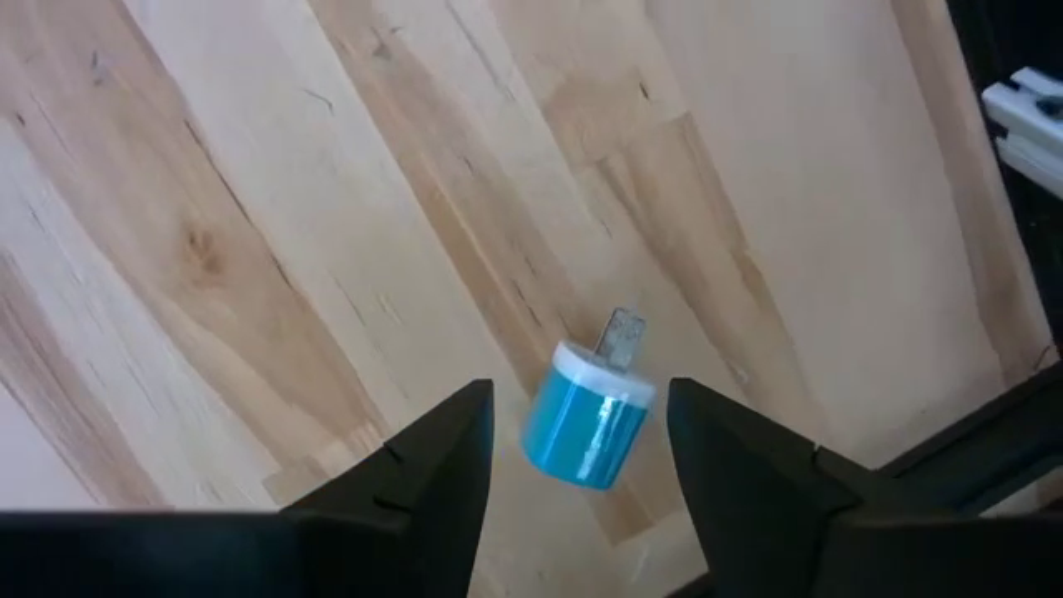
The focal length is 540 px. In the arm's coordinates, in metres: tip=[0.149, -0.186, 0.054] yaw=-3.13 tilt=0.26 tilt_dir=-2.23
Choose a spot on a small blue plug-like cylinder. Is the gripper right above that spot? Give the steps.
Small blue plug-like cylinder: pixel (588, 427)
Going straight down, the gripper lands at: (534, 333)
Gap right in the image ≈ 0.010 m
Gap up in the image ≈ -0.021 m
Image right, in the arm's axes = (cos(yaw), sin(yaw)) = (cos(-3.13), sin(-3.13)) = (-1.000, -0.012)
Image up, in the arm's axes = (-sin(yaw), cos(yaw)) = (0.012, -1.000)
Move = gap right * image right + gap up * image up = 0.010 * (-1.000, -0.012) + (-0.021) * (0.012, -1.000) = (-0.010, 0.021) m
Target = tip + move = (0.149, -0.186) + (-0.010, 0.021) = (0.139, -0.165) m
Distance to move = sqrt((-0.010)^2 + 0.021^2) = 0.023 m
Lined up (within 0.02 m)? 0.023 >= 0.02, so no
